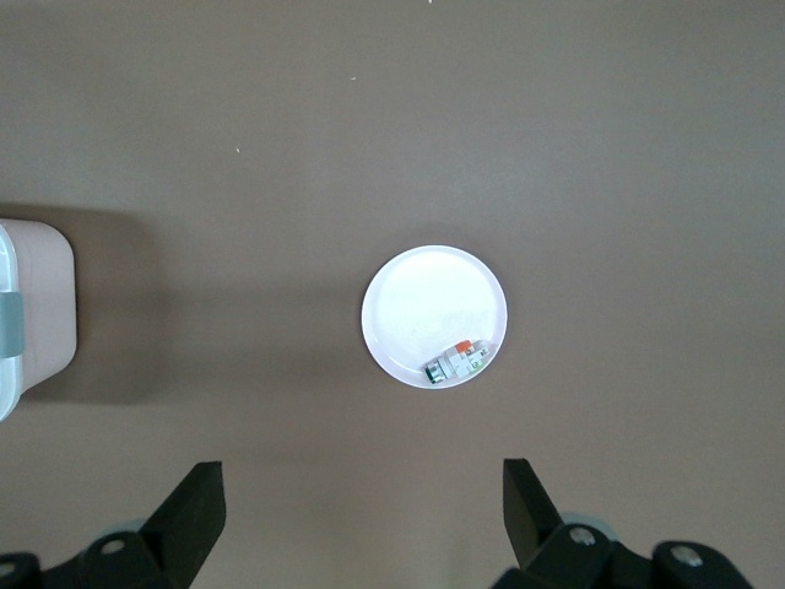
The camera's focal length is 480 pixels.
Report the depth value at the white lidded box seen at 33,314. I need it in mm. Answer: 507
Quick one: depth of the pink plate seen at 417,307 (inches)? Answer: 24.2
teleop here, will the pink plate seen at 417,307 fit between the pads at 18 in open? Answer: yes
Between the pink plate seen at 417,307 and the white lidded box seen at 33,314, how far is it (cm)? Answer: 43.3
